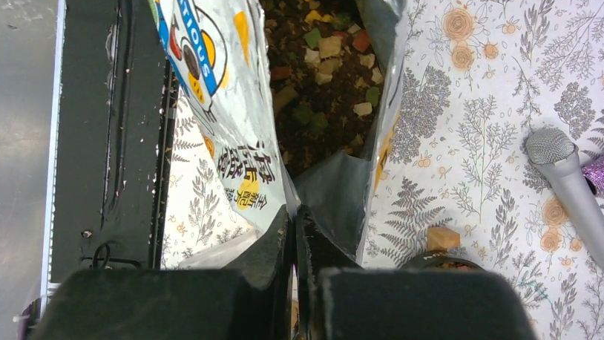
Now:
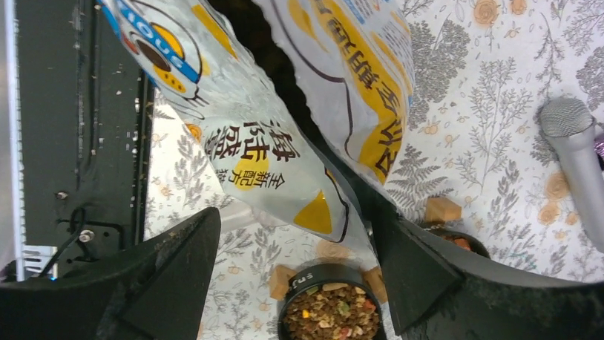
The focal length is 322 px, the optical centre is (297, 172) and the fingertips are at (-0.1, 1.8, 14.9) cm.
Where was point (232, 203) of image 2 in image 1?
[242, 238]
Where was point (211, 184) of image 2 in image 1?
[222, 220]
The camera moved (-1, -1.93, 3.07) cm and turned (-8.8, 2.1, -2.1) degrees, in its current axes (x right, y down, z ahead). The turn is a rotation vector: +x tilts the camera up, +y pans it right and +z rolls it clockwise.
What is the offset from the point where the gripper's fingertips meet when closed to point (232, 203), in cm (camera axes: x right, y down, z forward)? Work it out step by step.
In image 1: (242, 238)
Lens distortion: small
With the camera's turn undone = (242, 238) rotated by (8.8, -2.1, 2.1) degrees = (229, 186)
Disparity in y = 186 - 203 = -17 px
Pixels from centre = 186 - 172 = 14 px
Depth = (focal length * move down - pixels from centre * move ahead) / disparity = (322 * (-1.93) - 14 * 3.07) / (-17) = (-621.46 - 42.98) / (-17) = -664.44 / (-17) = 39.1 cm
Right of the camera = (x - centre x) * depth / focal length = (232 - 297) * 39.1 / 322 = -7.9 cm
Down from the camera = (y - centre y) * depth / focal length = (203 - 172) * 39.1 / 322 = 3.8 cm
Offset = (right, down, depth) - fingertips = (-7.9, 3.8, 39.1) - (-0.1, 1.8, 14.9) = (-7.8, 2.0, 24.2) cm
Would the fingertips close on that exact spot? no
